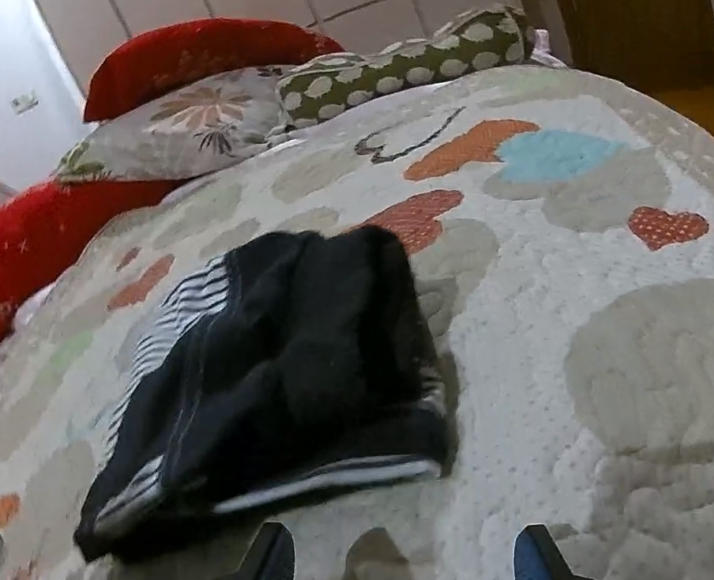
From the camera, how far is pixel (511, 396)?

around 0.166 m

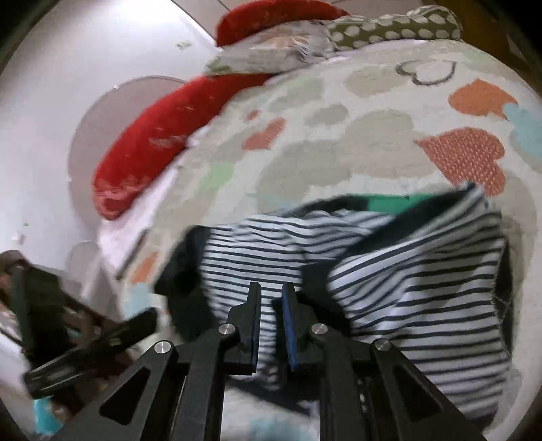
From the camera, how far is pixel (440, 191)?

around 0.114 m

